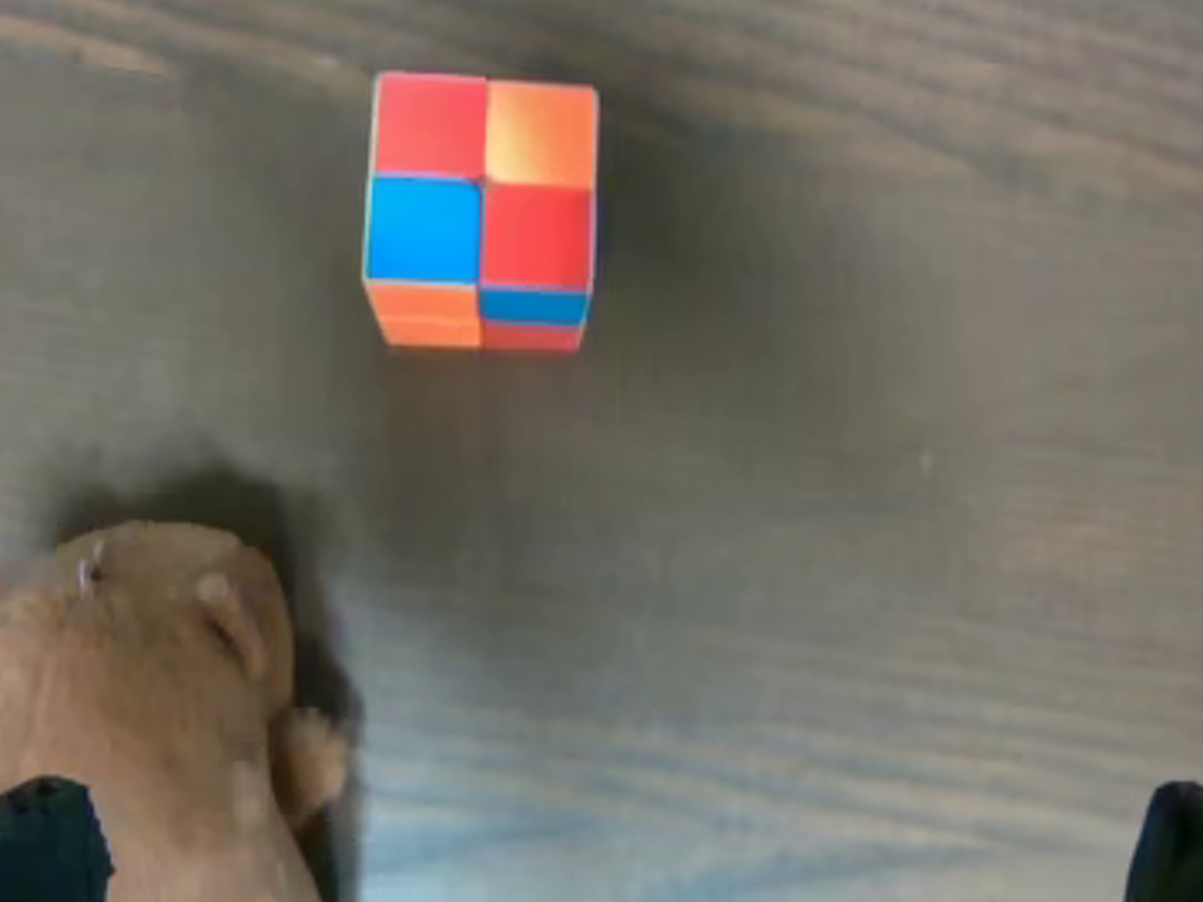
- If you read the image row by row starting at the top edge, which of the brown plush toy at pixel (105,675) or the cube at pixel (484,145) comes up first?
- The cube.
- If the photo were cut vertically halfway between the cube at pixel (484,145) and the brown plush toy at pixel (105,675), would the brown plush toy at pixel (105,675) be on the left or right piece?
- Left.
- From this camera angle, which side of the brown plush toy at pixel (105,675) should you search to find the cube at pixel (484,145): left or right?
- Right.
